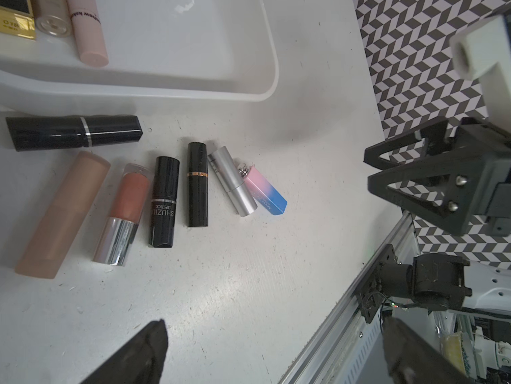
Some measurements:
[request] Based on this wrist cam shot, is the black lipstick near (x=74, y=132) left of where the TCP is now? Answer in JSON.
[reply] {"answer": true}
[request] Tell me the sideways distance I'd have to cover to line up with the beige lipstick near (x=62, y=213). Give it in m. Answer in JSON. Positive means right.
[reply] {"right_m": -0.141}
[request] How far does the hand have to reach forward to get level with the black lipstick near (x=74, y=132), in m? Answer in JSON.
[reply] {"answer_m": 0.104}
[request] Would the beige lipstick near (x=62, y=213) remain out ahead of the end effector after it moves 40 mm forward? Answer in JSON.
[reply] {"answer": true}
